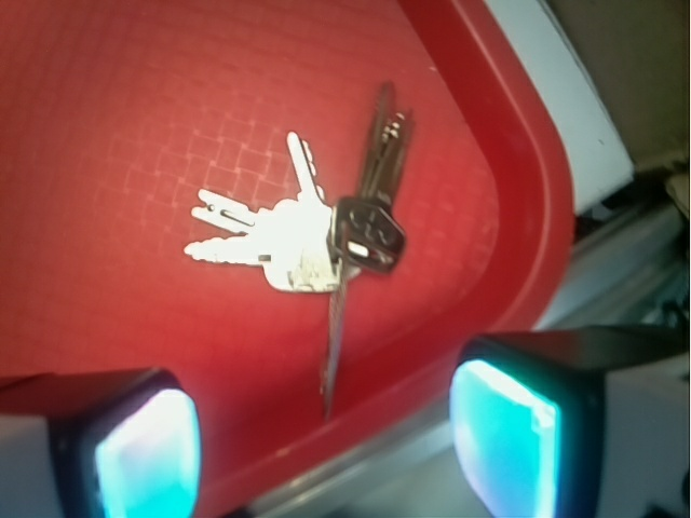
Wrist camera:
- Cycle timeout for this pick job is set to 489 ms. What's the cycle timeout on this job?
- 489 ms
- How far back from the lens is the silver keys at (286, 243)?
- 0.112 meters
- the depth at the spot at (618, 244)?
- 0.119 meters
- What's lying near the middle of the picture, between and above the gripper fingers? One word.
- keys
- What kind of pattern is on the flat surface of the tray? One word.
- crosshatch
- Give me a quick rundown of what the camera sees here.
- A bunch of metal keys lies in a red tray, with two gripper fingers glowing cyan at the bottom corners.
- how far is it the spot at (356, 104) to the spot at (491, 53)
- 0.044 meters
